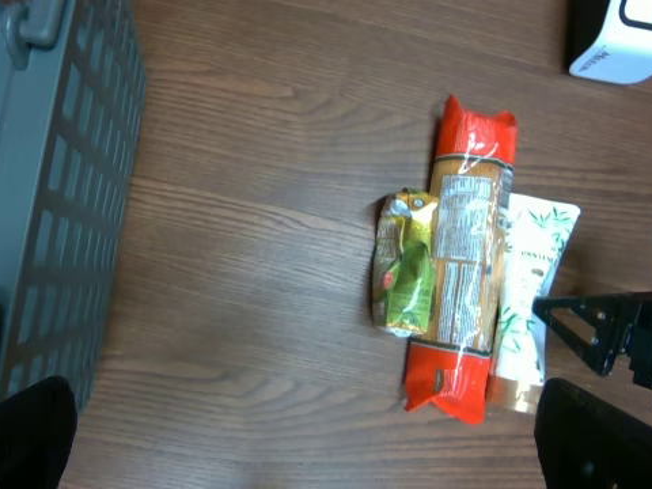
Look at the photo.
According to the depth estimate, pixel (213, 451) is 40.5 centimeters from the camera.
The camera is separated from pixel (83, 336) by 30.6 centimeters.
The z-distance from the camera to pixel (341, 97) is 45.4 centimeters.
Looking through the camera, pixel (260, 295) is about 42.4 centimeters away.
